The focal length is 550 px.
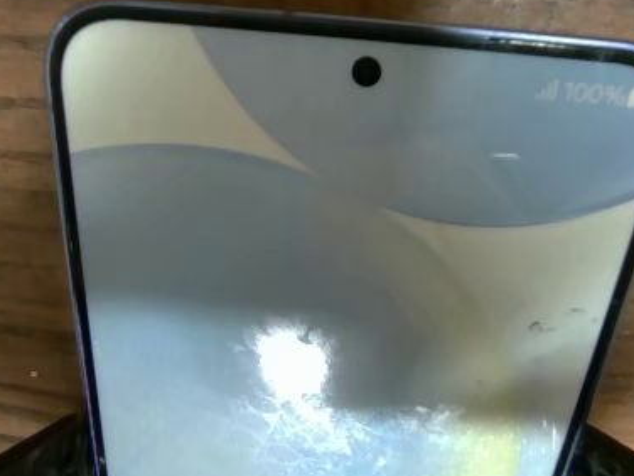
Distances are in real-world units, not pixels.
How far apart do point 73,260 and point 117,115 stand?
0.075 feet

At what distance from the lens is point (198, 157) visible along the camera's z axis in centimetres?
7.2

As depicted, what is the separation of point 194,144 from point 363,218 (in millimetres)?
24

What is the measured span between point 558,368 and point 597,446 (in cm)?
1.4

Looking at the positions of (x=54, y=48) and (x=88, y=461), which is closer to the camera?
(x=54, y=48)

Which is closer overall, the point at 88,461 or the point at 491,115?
the point at 491,115

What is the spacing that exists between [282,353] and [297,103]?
0.121 feet

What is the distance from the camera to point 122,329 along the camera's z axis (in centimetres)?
8.3

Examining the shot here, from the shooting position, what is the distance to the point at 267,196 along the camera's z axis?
7.4 cm

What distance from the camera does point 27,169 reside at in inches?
3.07

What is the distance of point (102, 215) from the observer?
0.076 metres

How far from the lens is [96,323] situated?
82mm

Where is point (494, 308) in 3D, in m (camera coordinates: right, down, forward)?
(0.026, 0.010, 0.078)

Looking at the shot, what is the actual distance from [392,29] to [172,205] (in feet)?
0.120

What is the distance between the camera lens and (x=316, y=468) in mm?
90

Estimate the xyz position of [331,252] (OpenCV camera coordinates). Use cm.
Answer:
(0.2, 0.2, 7.7)

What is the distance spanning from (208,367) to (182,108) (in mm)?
39

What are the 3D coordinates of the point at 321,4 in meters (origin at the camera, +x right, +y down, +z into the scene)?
(0.001, -0.029, 0.068)

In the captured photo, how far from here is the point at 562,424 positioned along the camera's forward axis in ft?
0.281

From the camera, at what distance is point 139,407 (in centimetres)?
8.8
